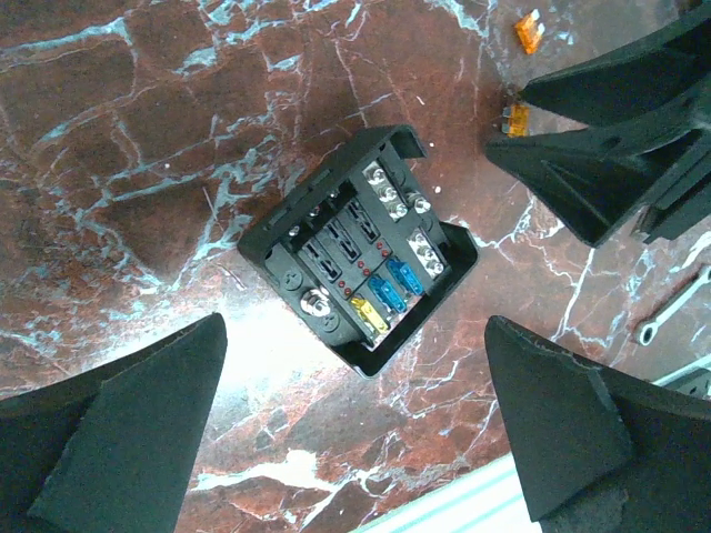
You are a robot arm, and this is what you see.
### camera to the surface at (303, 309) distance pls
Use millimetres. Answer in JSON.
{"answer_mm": 189}

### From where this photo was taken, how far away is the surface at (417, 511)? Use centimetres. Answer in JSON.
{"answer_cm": 29.2}

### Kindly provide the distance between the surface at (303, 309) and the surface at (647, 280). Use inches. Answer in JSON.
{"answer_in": 13.7}

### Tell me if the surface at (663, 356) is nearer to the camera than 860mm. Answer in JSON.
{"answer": true}

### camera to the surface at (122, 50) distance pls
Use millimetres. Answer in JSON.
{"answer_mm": 153}

